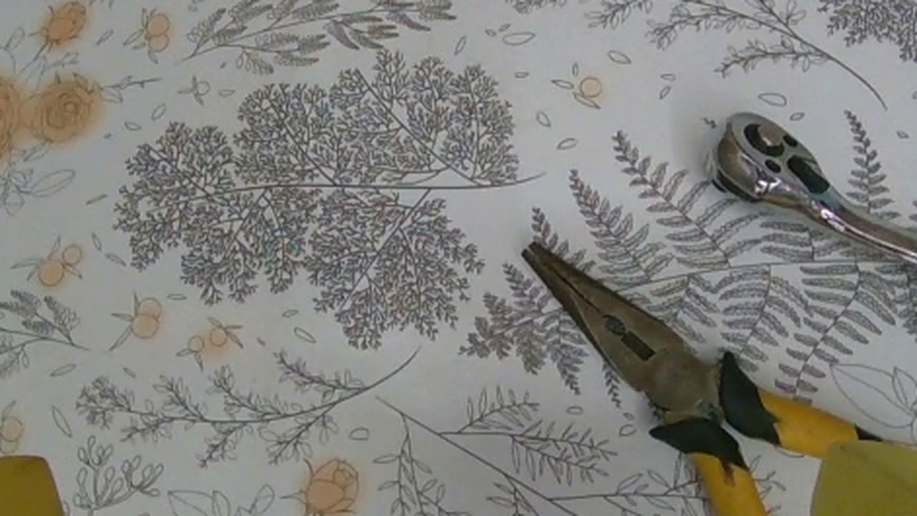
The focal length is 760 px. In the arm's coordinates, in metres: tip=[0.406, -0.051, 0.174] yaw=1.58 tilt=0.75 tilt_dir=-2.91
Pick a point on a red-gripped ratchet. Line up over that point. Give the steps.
Red-gripped ratchet: at (805, 185)
Spot straight below the gripper: (534, 444)
Error right in the image ≈ 0.086 m
Error up in the image ≈ 0.073 m
Image right, in the arm's axes = (cos(yaw), sin(yaw)) = (cos(1.58), sin(1.58)) = (-0.009, 1.000)
Image up, in the arm's axes = (-sin(yaw), cos(yaw)) = (-1.000, -0.009)
Move = error right · image right + error up · image up = 0.086 · (-0.009, 1.000) + 0.073 · (-1.000, -0.009) = (-0.074, 0.085) m
New position = tip + move = (0.406, -0.051) + (-0.074, 0.085) = (0.332, 0.034) m
Length of the move = √((-0.074)² + 0.085²) = 0.113 m
Lined up already (within 0.02 m)? 0.113 ≥ 0.02, so no
